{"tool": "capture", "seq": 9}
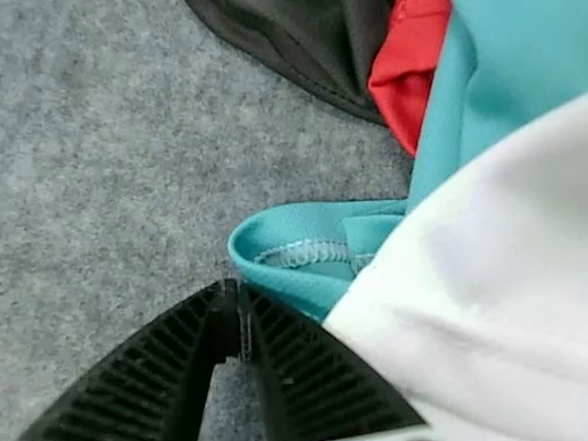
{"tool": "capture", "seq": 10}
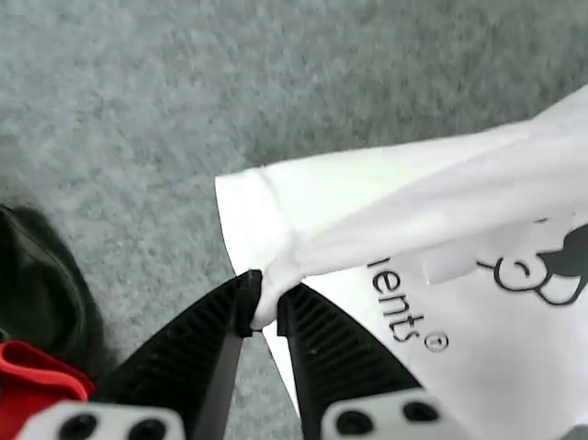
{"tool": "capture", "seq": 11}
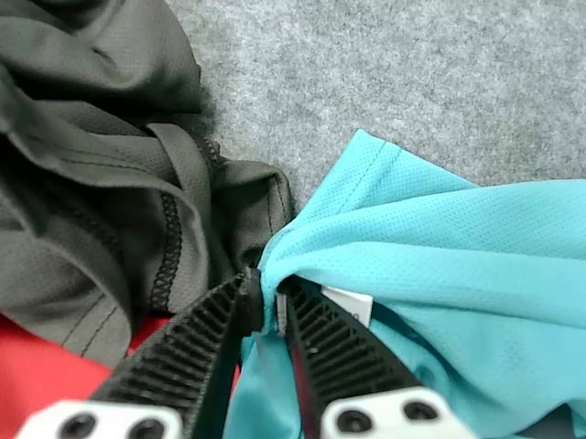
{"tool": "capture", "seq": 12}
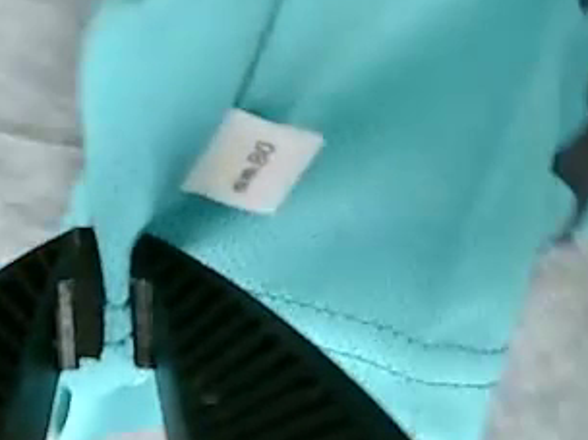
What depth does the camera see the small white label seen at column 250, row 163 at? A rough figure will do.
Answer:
I'd estimate 0.15 m.
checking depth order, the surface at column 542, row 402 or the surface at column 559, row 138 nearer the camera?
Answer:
The surface at column 559, row 138 is closer to the camera.
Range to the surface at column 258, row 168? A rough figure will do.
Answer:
Maybe 0.15 m.
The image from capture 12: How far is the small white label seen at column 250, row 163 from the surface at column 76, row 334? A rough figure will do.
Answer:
Roughly 0.05 m.
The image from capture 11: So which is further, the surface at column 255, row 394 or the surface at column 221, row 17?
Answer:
It would be the surface at column 221, row 17.
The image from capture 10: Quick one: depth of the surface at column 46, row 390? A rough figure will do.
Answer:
Close to 0.20 m.
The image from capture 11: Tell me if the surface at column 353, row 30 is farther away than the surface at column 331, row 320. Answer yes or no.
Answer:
Yes.
